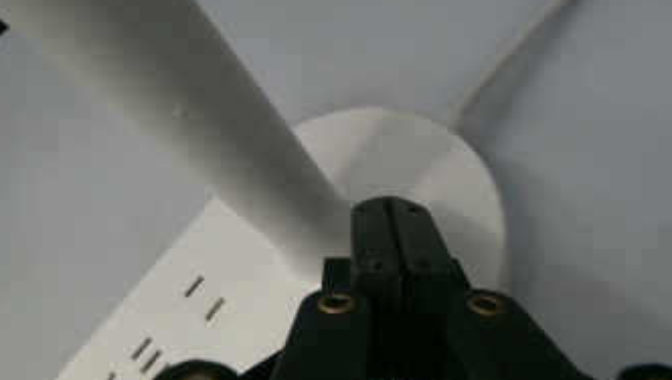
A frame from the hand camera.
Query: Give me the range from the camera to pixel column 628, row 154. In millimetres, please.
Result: 139 mm
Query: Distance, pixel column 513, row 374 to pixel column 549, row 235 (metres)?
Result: 0.095 m
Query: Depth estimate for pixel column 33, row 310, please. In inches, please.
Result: 8.3 in
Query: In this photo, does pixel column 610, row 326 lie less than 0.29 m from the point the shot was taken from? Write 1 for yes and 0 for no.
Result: 1
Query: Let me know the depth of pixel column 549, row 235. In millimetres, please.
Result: 136 mm
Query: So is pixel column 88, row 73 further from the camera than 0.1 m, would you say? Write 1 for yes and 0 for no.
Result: 0
